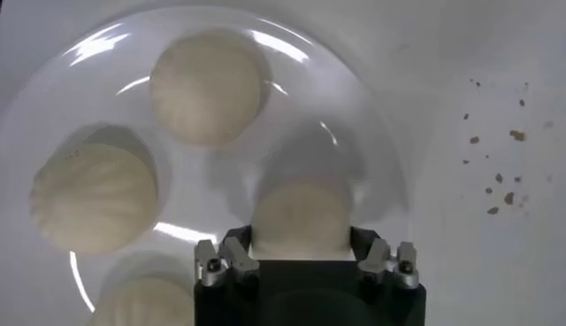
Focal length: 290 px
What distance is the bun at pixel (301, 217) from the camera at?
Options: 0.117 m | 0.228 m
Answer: 0.228 m
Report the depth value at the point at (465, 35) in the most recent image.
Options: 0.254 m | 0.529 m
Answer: 0.254 m
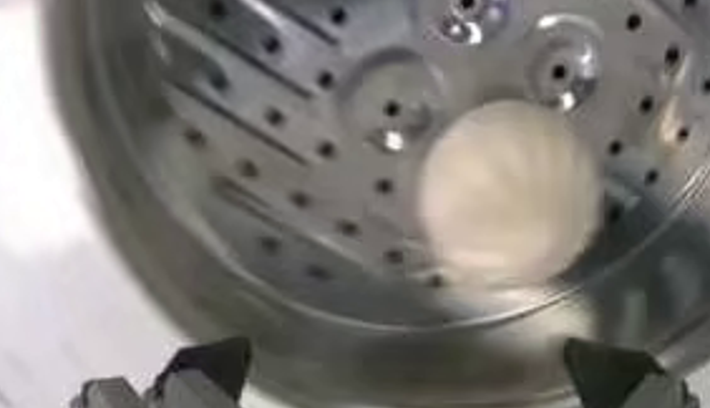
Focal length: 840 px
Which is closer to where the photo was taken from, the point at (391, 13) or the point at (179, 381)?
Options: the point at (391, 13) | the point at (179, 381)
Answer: the point at (179, 381)
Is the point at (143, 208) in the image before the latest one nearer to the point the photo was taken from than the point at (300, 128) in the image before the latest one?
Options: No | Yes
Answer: Yes
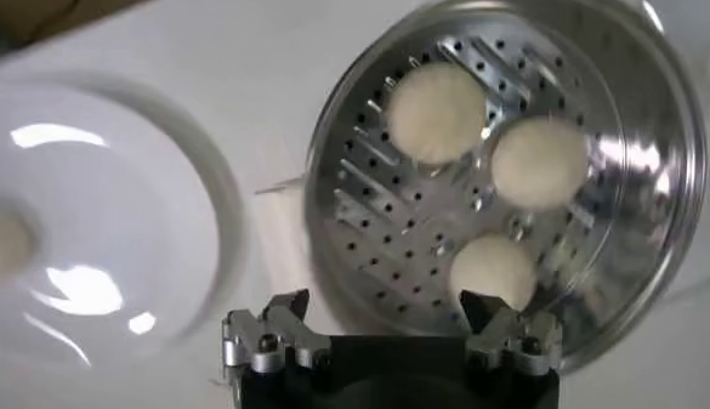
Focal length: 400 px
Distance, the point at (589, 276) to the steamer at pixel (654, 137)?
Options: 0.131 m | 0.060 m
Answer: 0.131 m
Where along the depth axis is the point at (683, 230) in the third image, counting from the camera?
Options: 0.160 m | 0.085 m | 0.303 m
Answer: 0.303 m
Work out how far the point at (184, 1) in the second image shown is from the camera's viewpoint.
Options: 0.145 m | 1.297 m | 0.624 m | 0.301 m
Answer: 0.301 m
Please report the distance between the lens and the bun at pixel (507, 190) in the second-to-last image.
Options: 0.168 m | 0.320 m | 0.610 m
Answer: 0.320 m
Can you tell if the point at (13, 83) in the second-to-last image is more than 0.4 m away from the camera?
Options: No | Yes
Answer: No
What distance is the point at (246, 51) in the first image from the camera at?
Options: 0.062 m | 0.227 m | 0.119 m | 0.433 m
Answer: 0.227 m
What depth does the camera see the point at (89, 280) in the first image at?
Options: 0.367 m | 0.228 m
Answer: 0.228 m
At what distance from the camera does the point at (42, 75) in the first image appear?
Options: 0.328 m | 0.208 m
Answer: 0.208 m
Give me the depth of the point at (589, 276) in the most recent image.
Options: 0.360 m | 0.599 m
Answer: 0.360 m
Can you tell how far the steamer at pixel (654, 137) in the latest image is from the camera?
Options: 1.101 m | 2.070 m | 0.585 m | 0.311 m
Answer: 0.311 m
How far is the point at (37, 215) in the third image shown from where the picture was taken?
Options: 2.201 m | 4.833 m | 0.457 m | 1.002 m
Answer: 0.457 m
